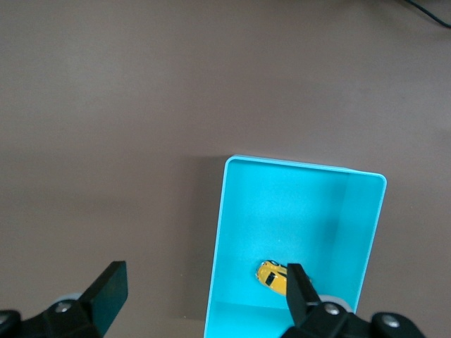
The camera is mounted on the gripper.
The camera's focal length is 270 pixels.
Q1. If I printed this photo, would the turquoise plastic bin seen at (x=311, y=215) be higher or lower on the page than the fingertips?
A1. higher

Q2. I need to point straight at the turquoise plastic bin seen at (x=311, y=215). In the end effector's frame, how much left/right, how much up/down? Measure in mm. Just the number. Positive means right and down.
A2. +172, +65

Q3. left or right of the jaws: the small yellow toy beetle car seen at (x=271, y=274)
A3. right

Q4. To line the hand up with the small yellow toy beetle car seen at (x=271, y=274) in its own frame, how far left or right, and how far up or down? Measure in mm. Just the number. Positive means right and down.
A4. +96, +171

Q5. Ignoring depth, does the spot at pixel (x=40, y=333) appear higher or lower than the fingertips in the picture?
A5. lower

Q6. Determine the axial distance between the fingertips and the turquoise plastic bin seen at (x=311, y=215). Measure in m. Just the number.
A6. 0.343

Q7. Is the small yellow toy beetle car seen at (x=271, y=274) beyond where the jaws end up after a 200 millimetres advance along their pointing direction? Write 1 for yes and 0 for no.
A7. 1

